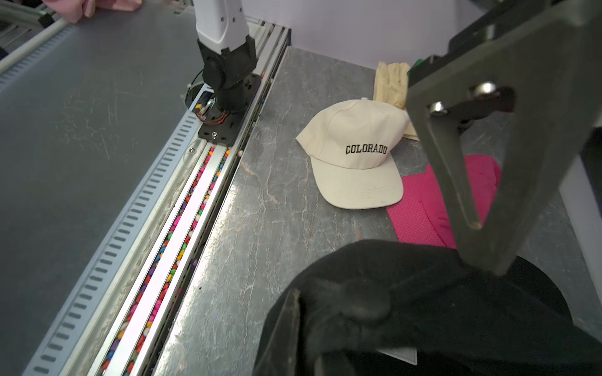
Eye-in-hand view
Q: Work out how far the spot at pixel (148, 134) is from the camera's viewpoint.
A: It's 0.415 m away.
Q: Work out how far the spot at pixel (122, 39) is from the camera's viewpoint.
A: The camera is 0.513 m from the spot at pixel (122, 39).
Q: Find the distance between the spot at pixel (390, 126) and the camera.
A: Its depth is about 0.389 m.
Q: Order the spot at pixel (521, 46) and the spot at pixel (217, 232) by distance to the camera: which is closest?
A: The spot at pixel (521, 46), I think.
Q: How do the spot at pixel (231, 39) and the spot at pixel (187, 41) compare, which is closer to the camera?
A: The spot at pixel (231, 39), I think.
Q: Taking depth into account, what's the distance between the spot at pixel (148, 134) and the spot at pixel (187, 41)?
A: About 0.280 m, straight-line.
